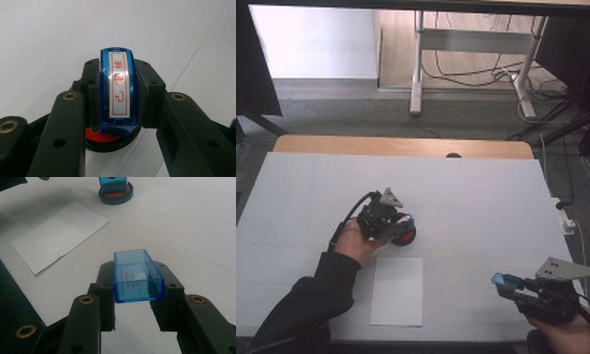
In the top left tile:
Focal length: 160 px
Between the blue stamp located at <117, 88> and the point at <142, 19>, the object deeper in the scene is the point at <142, 19>.
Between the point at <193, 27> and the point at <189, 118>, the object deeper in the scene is the point at <193, 27>.
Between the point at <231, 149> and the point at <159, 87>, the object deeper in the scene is the point at <159, 87>.
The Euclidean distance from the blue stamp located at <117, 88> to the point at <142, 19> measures 5.2 in.
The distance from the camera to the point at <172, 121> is 2.8 in.
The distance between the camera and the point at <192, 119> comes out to 2.6 in.
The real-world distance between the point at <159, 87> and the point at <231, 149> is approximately 1.6 in.
